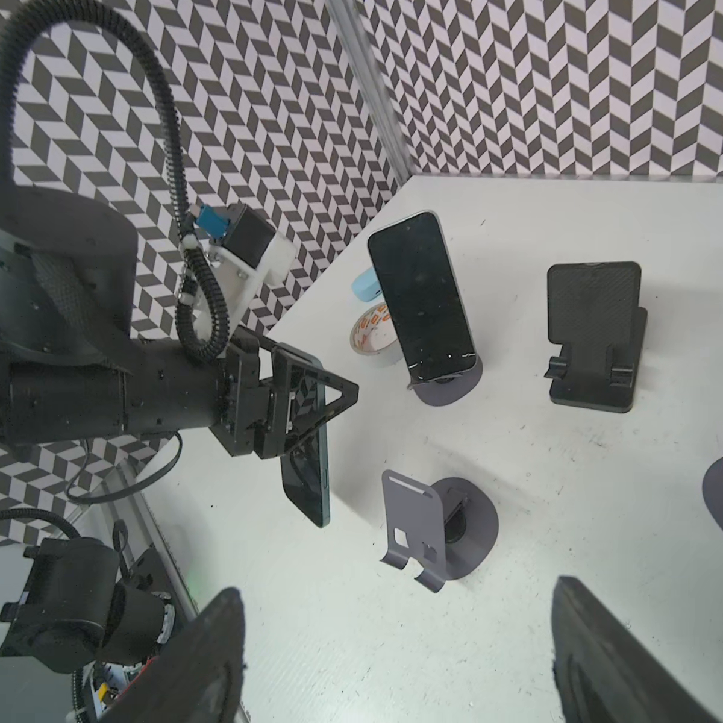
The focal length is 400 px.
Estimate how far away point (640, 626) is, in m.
0.270
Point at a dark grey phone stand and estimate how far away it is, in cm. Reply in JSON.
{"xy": [441, 531], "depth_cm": 29.4}
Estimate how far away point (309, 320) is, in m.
0.652
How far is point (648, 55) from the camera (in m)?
0.435
